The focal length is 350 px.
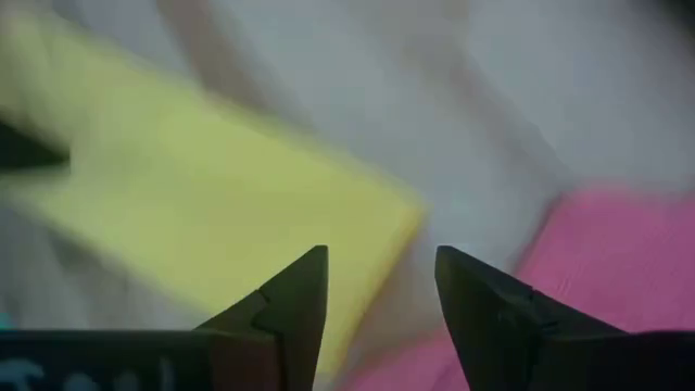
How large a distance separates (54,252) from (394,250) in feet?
0.689

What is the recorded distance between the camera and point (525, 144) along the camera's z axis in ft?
0.604

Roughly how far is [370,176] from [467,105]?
65 millimetres

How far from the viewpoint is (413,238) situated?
18.5 centimetres

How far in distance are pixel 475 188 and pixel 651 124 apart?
92mm

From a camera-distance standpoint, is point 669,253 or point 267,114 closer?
point 669,253

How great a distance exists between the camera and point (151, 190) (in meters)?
0.216

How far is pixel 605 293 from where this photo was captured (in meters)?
0.155

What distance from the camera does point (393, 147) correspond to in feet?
0.642

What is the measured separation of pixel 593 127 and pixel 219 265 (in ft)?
0.698

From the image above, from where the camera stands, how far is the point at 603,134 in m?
0.179

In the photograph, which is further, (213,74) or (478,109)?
(213,74)

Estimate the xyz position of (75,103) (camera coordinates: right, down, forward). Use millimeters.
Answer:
(-185, -64, 238)

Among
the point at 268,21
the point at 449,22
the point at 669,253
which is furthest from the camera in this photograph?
the point at 268,21

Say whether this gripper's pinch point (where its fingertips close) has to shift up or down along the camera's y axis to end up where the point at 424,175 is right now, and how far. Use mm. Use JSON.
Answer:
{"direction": "up", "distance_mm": 30}

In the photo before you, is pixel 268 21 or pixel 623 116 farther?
pixel 268 21

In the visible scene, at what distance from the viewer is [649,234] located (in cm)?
15.6

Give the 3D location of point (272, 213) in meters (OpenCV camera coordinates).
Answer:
(-0.043, 0.009, 0.200)

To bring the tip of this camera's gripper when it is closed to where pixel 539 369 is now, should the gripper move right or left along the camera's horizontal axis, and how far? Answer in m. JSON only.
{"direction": "right", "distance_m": 0.021}

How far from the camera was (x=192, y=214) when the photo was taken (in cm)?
20.8

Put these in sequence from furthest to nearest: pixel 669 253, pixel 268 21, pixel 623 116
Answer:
pixel 268 21, pixel 623 116, pixel 669 253

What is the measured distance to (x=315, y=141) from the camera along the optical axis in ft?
0.669

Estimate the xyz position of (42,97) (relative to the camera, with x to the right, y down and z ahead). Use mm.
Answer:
(-212, -70, 243)

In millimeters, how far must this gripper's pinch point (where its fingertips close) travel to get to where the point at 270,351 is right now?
60

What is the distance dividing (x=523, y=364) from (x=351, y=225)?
133 mm

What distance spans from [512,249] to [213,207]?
0.165 metres

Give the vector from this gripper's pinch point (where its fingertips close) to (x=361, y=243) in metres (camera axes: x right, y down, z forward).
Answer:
(-0.003, 0.006, 0.079)
